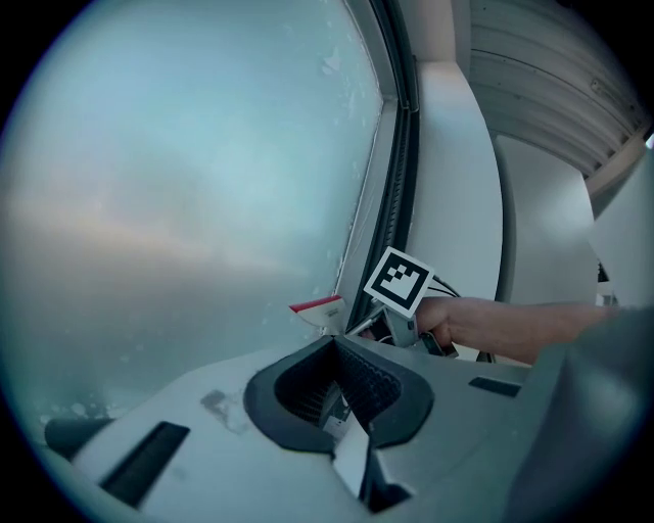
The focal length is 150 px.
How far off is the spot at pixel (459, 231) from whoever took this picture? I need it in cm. 30.8cm.
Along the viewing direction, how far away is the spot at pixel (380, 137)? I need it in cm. 33.8cm.
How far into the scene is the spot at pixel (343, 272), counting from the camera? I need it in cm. 31.3cm.
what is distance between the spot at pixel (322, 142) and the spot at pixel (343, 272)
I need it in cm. 23.0cm.
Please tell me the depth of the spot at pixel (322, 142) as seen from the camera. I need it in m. 0.177m.
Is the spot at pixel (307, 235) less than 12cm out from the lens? No.
